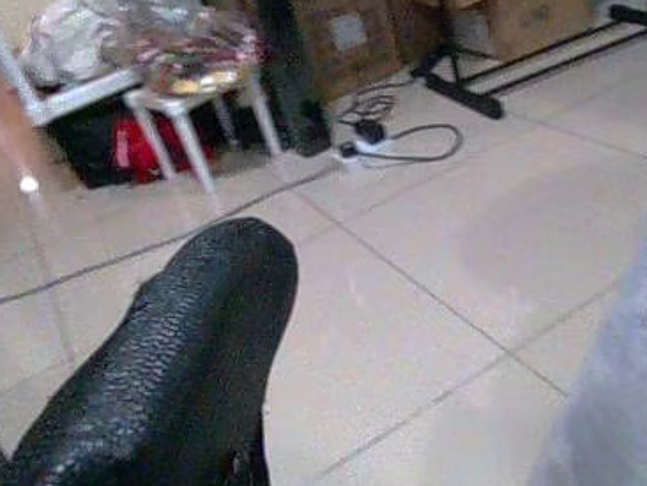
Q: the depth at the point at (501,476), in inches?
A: 34.4 inches
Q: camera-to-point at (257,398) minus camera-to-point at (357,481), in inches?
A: -33.4 inches
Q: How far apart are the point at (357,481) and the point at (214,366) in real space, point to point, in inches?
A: 36.0 inches
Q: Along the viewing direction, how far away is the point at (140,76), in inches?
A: 66.3 inches
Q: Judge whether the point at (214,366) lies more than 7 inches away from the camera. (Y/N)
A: N
